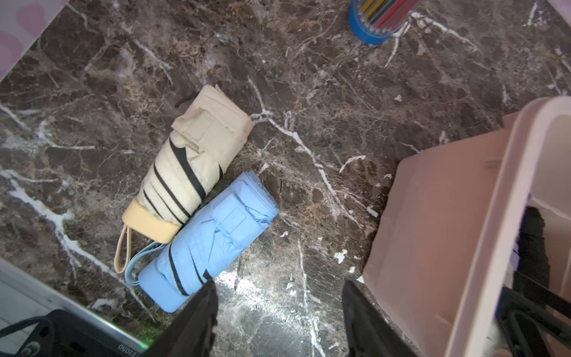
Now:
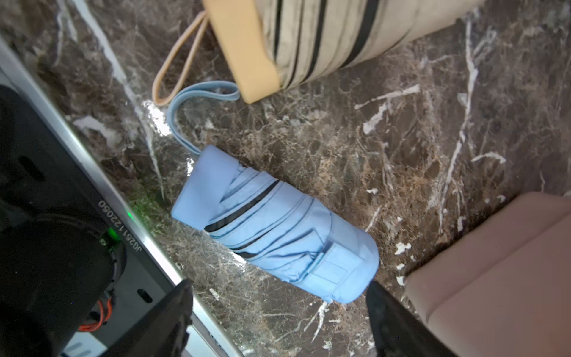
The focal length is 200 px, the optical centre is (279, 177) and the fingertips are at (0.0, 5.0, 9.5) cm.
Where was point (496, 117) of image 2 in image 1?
[332, 141]
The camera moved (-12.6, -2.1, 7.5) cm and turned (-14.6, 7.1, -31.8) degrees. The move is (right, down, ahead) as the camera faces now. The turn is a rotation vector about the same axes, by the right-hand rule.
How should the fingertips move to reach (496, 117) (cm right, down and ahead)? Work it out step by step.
Same point in image 1: (332, 141)
Lens distortion: small
Corrected for the turn = (332, 141) rotated by (14.6, -7.1, 31.8) degrees = (335, 118)
Shift in x = 335 - 496 = -161 px
Pixels from centre = 335 - 279 = 56 px
Depth = (focal length * move right - pixels from centre * move ahead) / shift = (200 * (-12.6) - 56 * 7.5) / (-161) = (-2520 - 420) / (-161) = -2940 / (-161) = 18.3 cm
Right of the camera: about 20.0 cm
Down from the camera: about -5.2 cm
From the fingertips = (right, down, depth) - fingertips = (20.0, -5.2, 18.3) - (0.0, 5.0, 9.5) = (20.0, -10.2, 8.8) cm
Between the fingers? no
